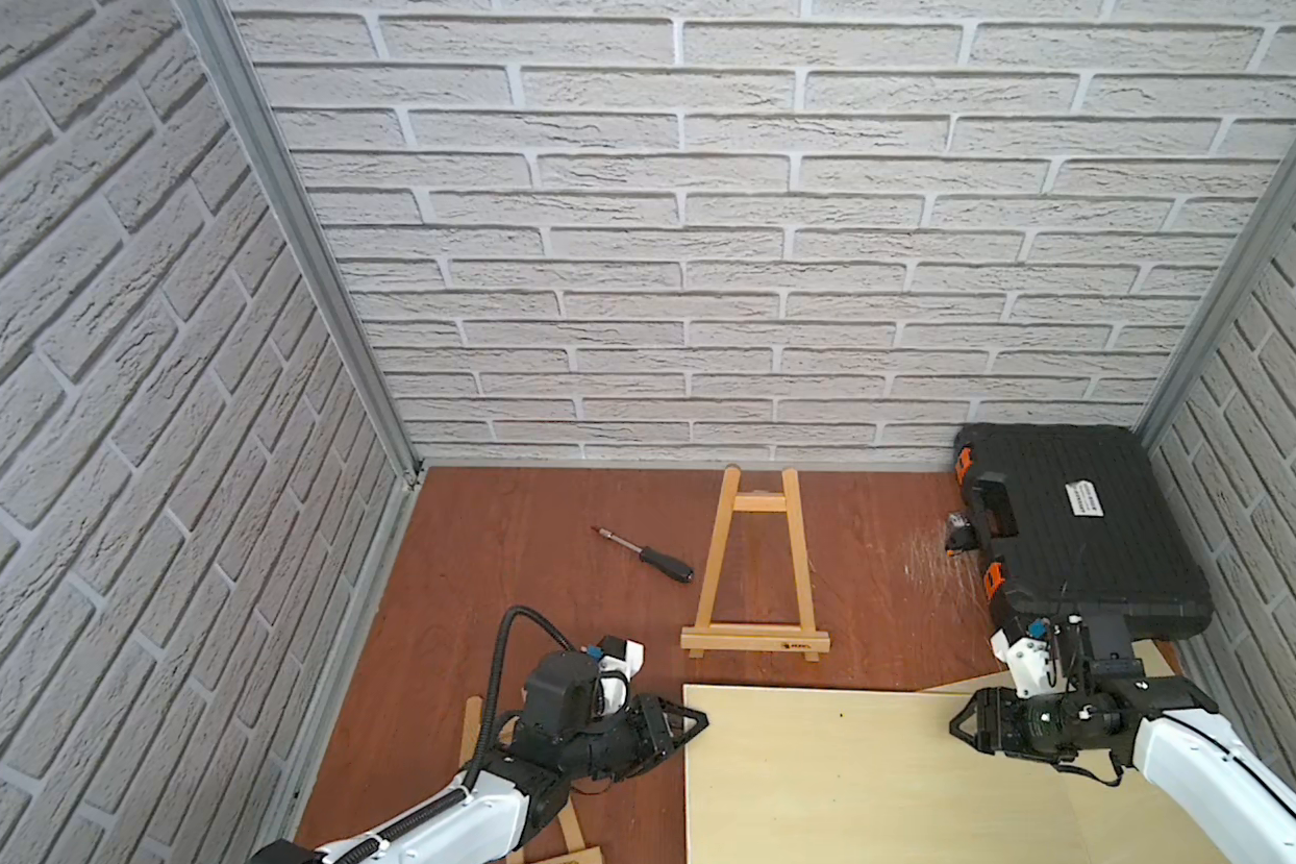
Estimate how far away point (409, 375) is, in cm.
114.1
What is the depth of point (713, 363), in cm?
111.9
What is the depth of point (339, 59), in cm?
81.0
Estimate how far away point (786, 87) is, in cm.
83.2
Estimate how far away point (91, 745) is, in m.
0.651
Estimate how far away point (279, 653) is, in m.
0.928
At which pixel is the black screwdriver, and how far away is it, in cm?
(673, 568), 109.0 cm
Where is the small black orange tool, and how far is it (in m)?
(961, 537), 1.131 m
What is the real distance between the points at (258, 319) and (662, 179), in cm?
50.0
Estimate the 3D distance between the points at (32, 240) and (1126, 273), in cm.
116.0
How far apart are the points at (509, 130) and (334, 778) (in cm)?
79.3
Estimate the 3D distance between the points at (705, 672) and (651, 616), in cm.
11.6
